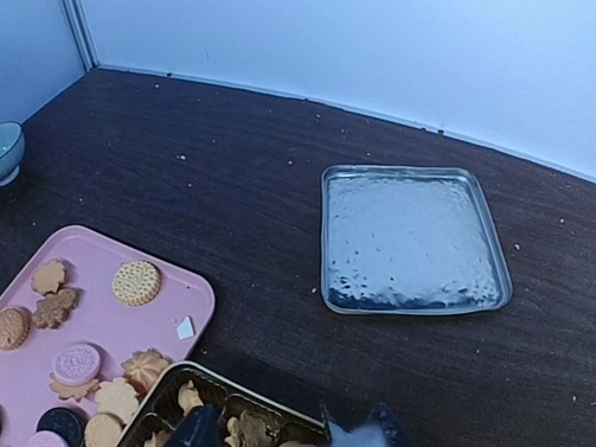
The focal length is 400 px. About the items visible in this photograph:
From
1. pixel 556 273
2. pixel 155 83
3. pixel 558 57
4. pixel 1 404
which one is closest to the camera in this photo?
pixel 1 404

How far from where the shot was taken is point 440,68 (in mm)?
483

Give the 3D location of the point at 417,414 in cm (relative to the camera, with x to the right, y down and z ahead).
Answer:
(9.6, 15.2, 28.6)

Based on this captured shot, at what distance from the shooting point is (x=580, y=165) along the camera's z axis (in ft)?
1.58

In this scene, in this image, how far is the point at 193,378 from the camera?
0.866 feet

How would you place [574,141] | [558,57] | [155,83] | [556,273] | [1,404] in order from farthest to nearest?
[155,83] → [574,141] → [558,57] → [556,273] → [1,404]

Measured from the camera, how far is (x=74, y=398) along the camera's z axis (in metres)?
0.28

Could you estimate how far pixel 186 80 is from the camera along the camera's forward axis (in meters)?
0.63

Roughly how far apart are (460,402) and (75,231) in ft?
1.39

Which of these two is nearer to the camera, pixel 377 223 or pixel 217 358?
pixel 217 358

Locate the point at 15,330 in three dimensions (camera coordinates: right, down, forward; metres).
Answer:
(-0.267, 0.105, 0.309)

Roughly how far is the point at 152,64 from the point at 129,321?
533 mm

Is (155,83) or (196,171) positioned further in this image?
(155,83)

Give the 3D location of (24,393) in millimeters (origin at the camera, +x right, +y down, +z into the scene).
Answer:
(-247, 158, 285)

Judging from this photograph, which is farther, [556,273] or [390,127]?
[390,127]

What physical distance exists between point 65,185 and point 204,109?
0.23 m

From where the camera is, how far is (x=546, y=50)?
39.8 centimetres

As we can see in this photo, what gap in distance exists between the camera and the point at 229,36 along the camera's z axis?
575 millimetres

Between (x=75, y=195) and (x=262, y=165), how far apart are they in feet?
0.80

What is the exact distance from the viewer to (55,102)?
2.034 feet

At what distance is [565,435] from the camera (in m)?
0.26

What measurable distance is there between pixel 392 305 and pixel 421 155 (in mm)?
221

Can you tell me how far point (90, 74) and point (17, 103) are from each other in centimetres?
15.9
